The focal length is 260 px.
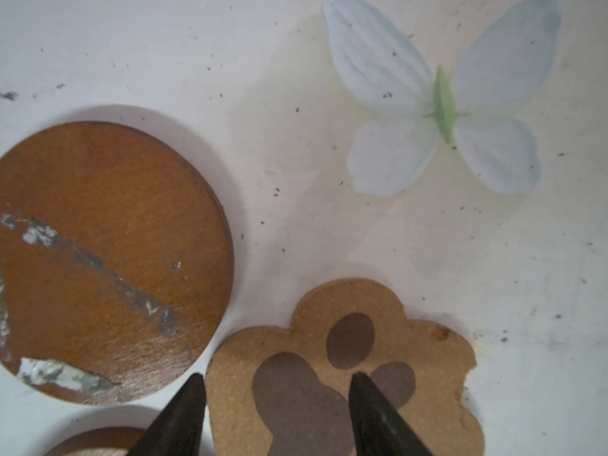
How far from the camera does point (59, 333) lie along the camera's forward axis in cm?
9.3

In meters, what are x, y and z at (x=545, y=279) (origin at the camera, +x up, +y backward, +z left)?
(-0.022, -0.130, -0.110)

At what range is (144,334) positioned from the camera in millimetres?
97

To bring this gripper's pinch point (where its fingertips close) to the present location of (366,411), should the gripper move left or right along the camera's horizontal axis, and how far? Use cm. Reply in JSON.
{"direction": "right", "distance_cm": 2.9}

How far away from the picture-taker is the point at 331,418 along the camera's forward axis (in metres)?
0.108

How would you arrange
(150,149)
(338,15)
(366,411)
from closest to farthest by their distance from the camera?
(366,411) → (150,149) → (338,15)

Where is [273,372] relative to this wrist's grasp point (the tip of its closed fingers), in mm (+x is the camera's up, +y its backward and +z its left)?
(-2, -14, 2)

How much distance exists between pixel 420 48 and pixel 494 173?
62mm

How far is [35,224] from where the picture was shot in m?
0.092

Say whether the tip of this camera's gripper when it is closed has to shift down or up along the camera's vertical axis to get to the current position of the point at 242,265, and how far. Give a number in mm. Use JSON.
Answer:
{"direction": "up", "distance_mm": 39}

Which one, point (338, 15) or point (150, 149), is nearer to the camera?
point (150, 149)

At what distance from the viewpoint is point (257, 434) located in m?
0.104

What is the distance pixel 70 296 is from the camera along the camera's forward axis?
0.306 ft

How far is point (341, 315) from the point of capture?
0.108 meters

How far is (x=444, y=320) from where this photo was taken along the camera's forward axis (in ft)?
0.407

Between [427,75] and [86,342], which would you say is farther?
[427,75]

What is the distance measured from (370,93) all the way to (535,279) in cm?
11.0

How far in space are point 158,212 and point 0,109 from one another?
8.6 centimetres

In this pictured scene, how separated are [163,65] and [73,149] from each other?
5.0 centimetres

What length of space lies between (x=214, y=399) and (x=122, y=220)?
0.080m

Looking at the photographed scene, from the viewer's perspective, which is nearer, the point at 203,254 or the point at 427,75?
the point at 203,254

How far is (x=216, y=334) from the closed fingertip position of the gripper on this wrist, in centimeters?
3.7

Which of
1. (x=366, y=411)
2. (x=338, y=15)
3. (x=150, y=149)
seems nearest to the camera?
(x=366, y=411)

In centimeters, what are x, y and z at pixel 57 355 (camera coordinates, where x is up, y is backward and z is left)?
(-4.9, -9.2, 10.2)

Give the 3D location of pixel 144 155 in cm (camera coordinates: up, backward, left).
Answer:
(2.7, -9.8, 6.4)

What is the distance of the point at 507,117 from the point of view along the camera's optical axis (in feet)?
0.422
